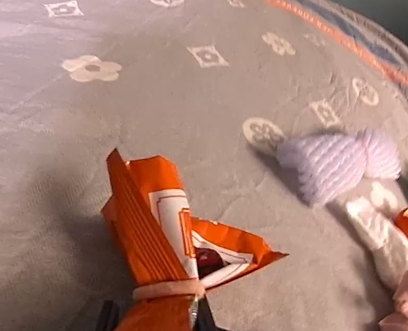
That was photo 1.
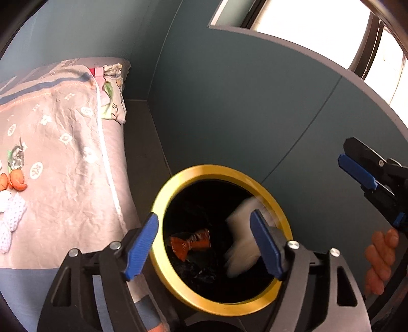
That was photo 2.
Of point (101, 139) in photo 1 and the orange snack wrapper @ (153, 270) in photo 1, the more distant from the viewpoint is point (101, 139) in photo 1.
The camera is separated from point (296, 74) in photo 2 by 0.28 m.
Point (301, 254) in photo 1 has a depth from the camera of 0.19 m.
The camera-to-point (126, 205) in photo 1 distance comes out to 0.11 m.
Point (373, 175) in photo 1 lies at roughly 0.27 m from the camera.
